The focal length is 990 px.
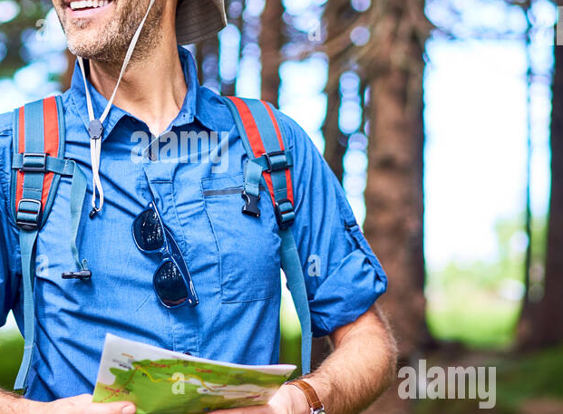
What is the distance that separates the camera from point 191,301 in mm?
2696

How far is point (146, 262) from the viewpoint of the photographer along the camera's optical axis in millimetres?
2721

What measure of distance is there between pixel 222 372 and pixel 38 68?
2626cm

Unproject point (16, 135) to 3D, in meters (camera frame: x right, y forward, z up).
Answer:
(-0.75, 2.74, 0.20)

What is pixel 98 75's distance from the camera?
10.2 ft

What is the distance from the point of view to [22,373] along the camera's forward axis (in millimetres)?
2684

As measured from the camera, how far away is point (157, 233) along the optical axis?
2.74 m

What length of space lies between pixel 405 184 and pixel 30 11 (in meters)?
12.6

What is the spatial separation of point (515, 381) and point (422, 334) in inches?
102

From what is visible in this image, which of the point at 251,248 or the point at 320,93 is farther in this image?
the point at 320,93

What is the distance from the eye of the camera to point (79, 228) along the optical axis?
8.87 ft

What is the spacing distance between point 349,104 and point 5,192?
20974mm

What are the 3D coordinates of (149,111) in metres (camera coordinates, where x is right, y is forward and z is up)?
(-0.42, 3.11, 0.30)

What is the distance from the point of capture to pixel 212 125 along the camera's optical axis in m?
3.10

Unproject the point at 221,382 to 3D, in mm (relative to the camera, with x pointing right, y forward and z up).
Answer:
(-136, 2233, -396)

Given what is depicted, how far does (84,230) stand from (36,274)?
180 millimetres

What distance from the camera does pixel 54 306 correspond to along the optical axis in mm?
2666

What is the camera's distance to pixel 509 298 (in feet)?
220

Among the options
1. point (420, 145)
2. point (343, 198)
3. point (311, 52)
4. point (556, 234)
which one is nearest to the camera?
point (343, 198)

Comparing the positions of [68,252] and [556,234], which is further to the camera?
[556,234]

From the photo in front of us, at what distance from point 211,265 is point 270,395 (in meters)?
0.51

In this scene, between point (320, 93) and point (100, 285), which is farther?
point (320, 93)

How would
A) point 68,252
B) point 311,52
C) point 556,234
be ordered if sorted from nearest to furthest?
point 68,252 → point 311,52 → point 556,234
